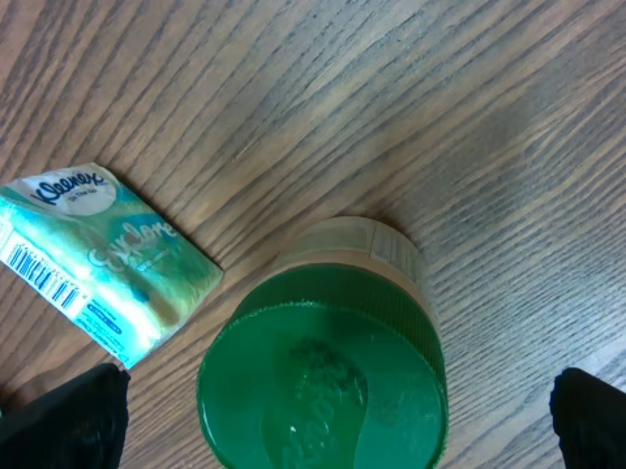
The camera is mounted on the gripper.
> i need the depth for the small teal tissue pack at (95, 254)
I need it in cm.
Seen from the camera, the small teal tissue pack at (95, 254) lies at a depth of 14.5 cm.
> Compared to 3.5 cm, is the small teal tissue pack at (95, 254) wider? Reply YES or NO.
YES
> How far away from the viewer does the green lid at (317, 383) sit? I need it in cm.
In this image, the depth of the green lid at (317, 383) is roughly 10.1 cm.
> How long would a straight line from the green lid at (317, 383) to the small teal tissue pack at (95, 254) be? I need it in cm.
Measured point to point, the green lid at (317, 383) and the small teal tissue pack at (95, 254) are 9.6 cm apart.
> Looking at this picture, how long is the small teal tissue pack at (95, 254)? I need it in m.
Lengthwise, the small teal tissue pack at (95, 254) comes in at around 0.076 m.
